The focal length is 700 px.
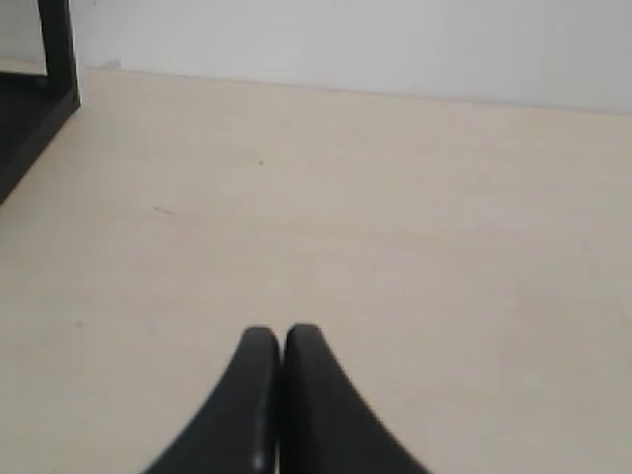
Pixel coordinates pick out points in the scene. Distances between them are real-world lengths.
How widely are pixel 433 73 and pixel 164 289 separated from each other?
37.3 centimetres

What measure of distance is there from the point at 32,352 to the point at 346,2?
1.380ft

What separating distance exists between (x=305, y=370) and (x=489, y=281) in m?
0.37

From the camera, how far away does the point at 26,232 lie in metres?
0.46

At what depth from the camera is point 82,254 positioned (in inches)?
17.59

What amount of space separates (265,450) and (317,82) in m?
0.63

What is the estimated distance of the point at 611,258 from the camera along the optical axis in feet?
1.60

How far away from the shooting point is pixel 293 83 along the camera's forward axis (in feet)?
2.26

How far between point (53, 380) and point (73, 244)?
0.12 m

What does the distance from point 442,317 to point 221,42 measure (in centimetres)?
37.7

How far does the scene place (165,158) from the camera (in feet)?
1.82

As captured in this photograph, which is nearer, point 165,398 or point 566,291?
point 165,398

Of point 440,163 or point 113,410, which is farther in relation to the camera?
point 440,163

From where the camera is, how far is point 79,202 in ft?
1.62

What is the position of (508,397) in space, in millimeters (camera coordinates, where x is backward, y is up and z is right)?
(-377, -82, 99)

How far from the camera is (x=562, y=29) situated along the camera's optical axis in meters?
0.64

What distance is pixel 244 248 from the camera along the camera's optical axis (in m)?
0.47

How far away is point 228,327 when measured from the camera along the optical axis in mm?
403

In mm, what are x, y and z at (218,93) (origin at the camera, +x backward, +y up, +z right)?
(-664, 137, -93)

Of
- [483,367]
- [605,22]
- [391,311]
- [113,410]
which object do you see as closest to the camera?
[113,410]

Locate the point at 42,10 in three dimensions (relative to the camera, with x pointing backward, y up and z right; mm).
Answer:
(-558, 184, -222)

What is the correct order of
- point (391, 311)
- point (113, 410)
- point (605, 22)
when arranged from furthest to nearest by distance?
point (605, 22), point (391, 311), point (113, 410)

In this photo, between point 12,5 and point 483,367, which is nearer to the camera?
point 483,367
